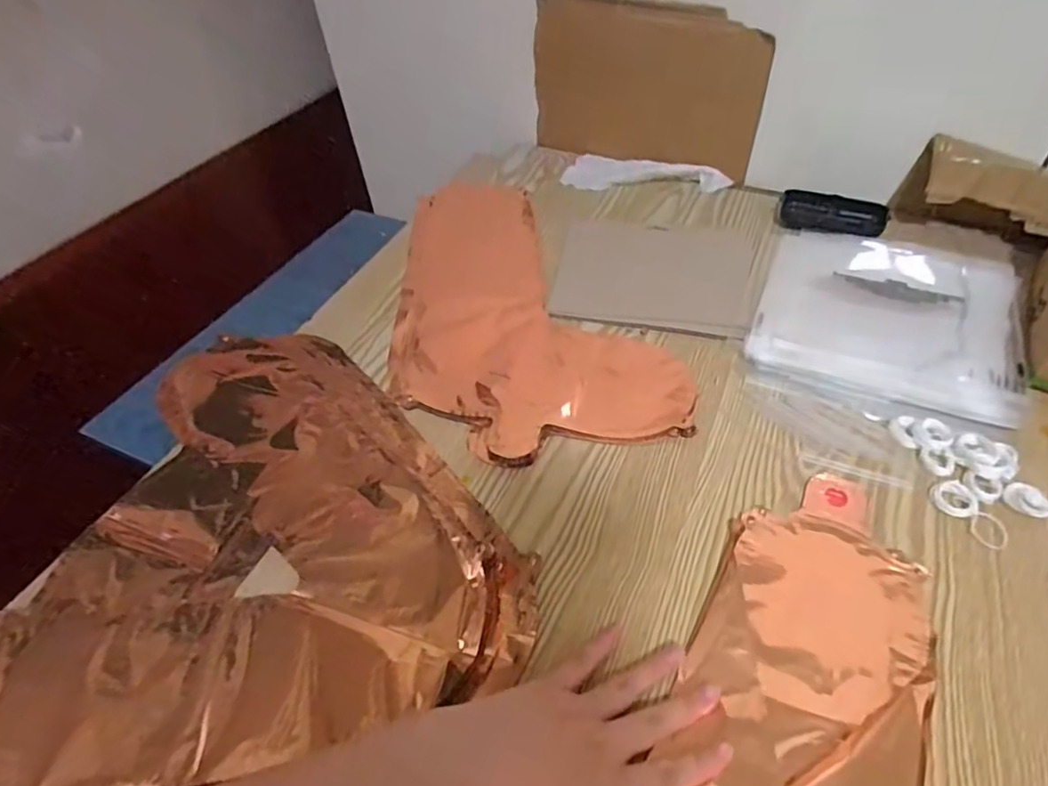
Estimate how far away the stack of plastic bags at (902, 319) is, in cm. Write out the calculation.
Edges: (746, 336), (1025, 400)
Actual size ≈ 26.5 cm
Size in the image = √((1025 - 746)² + (400 - 336)²) = 286 px
Focal length ≈ 600 px
Distance = focal length × actual size / size in the image = 600 × 26.5 / 286 = 55.6 cm
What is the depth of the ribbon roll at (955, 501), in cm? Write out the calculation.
Edges: (934, 485), (977, 514)
Actual size ≈ 3.7 cm
Size in the image = √((977 - 934)² + (514 - 485)²) = 52 px
Distance = focal length × actual size / size in the image = 600 × 3.7 / 52 = 42.7 cm
